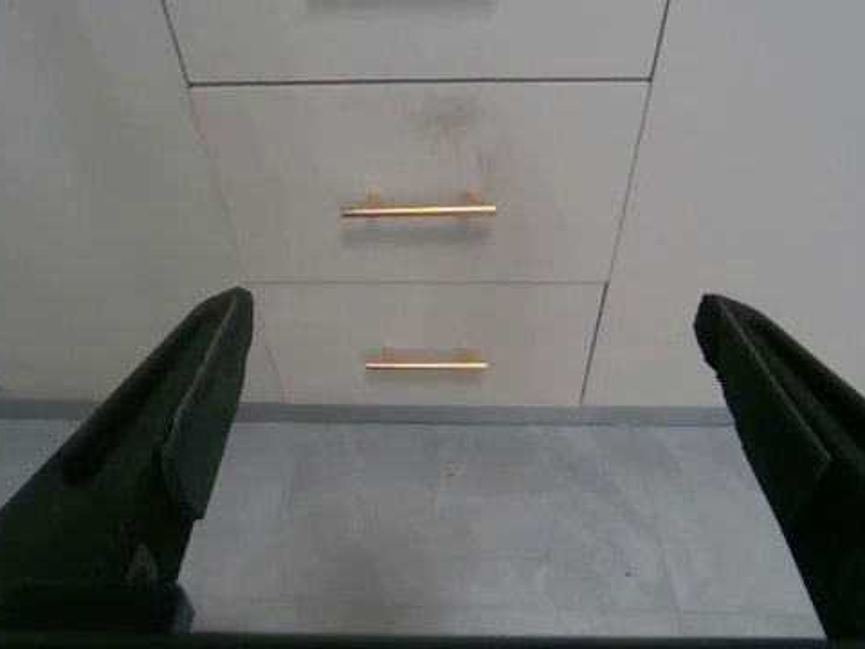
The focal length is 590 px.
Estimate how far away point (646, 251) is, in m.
0.643
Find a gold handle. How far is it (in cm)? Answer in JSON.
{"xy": [471, 208], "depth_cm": 58.5}
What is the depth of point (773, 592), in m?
0.720
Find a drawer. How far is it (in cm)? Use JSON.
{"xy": [528, 145], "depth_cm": 55.5}
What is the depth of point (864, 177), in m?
0.576
